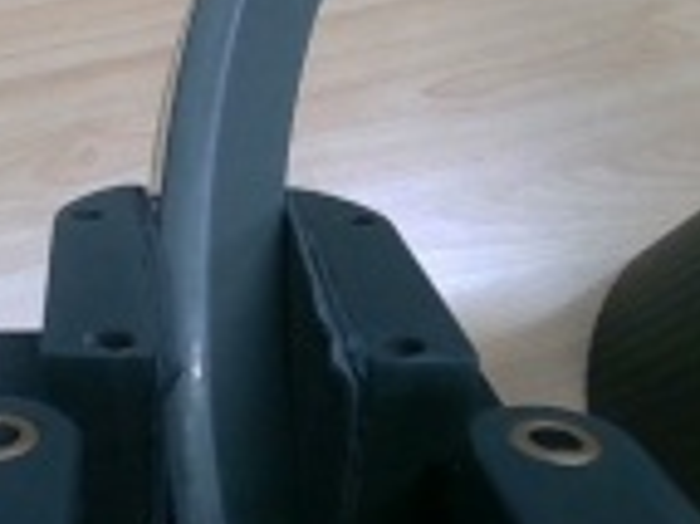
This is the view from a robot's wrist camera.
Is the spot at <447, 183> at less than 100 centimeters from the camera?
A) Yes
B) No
A) Yes
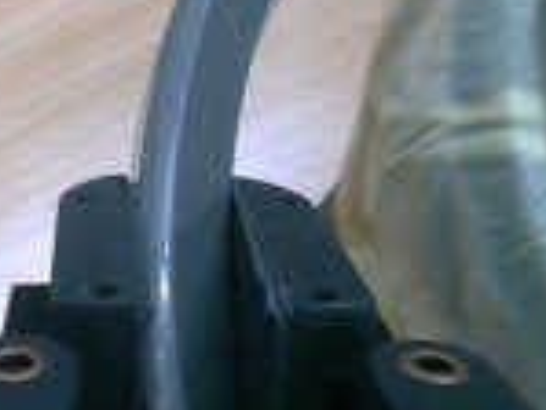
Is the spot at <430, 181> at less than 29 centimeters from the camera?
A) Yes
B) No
A) Yes
